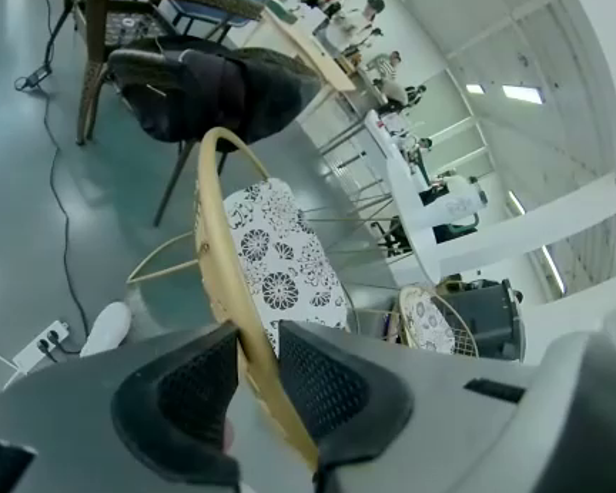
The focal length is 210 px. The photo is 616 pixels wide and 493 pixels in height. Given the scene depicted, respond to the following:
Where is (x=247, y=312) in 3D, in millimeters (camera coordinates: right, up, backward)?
(-31, -36, -110)

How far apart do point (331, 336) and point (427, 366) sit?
0.041m

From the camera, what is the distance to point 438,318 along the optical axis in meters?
1.080

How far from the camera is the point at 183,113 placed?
30.9 cm

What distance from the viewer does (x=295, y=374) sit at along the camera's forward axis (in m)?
0.099

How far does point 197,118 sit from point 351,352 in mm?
406

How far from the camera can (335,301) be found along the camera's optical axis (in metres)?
0.532

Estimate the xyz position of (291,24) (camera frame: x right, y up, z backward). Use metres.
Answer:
(-0.037, 1.924, -1.306)

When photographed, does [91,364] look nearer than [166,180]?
Yes

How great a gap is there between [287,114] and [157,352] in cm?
44.9

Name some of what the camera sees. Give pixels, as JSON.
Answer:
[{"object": "power strip", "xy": [49, 342]}]

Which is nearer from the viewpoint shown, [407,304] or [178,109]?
[178,109]

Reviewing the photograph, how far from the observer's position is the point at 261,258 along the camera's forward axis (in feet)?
1.438

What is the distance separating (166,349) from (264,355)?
0.187 ft

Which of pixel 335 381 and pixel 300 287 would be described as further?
pixel 300 287

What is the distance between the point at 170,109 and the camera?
311mm

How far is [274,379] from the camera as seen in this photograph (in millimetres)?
110

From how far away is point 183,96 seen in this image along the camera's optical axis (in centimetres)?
27.8
